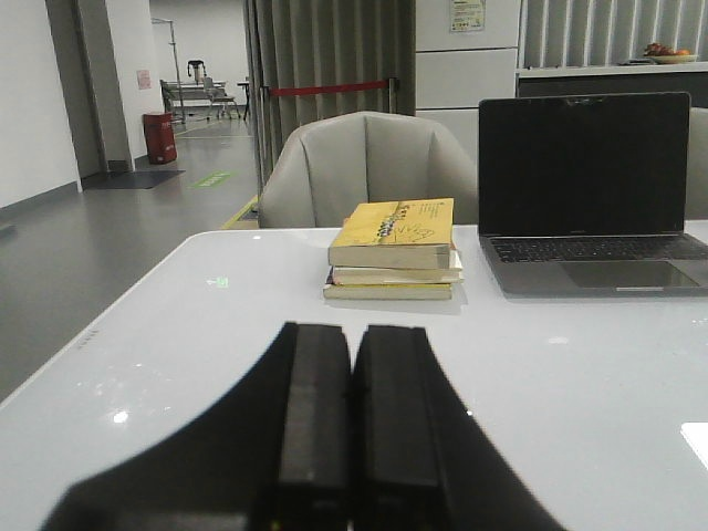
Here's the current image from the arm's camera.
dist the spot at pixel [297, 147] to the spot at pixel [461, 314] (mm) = 656
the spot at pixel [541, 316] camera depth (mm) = 585
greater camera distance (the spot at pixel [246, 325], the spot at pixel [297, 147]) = spot at pixel [297, 147]
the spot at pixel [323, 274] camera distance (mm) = 725
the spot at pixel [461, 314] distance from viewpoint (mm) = 599
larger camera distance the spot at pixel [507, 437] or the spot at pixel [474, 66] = spot at pixel [474, 66]
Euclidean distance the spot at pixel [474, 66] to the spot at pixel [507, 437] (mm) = 2882
